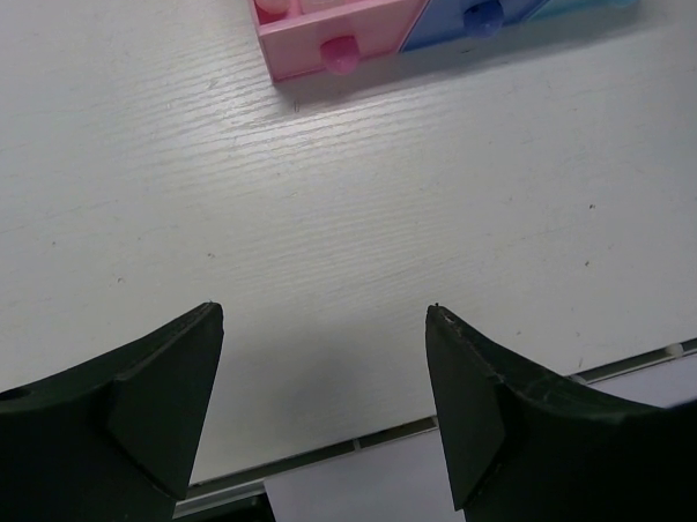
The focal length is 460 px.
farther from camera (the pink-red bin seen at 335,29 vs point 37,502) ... The pink-red bin seen at 335,29
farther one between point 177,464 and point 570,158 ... Point 570,158
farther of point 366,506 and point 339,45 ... Point 366,506
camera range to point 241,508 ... 0.277 m
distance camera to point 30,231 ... 0.253 m
